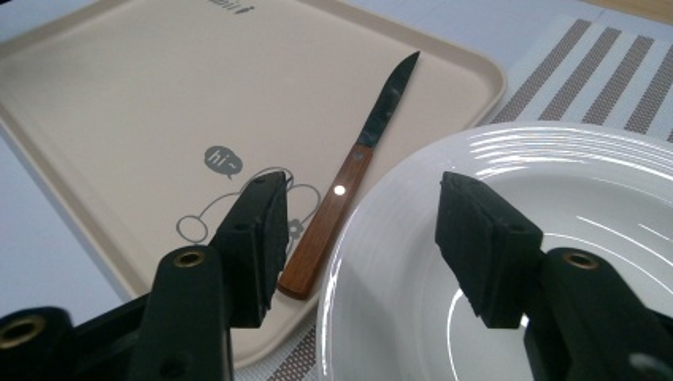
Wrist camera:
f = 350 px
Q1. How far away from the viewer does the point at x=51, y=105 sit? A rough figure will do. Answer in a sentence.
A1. The point at x=51, y=105 has a depth from the camera of 0.27 meters.

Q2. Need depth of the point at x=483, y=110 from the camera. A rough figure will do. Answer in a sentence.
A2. The camera is separated from the point at x=483, y=110 by 0.23 meters.

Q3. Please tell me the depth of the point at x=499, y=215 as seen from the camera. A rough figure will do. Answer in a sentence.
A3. The camera is separated from the point at x=499, y=215 by 0.08 meters.

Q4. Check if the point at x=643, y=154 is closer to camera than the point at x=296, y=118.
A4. yes

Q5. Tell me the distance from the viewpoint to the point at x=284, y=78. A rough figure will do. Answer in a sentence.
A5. The z-distance from the camera to the point at x=284, y=78 is 0.27 meters.

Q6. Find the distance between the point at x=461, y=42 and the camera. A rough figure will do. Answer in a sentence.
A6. In camera coordinates, the point at x=461, y=42 has a depth of 0.28 meters.

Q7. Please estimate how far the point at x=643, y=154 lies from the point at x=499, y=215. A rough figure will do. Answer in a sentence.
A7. distance from the point at x=643, y=154 to the point at x=499, y=215 is roughly 0.14 meters

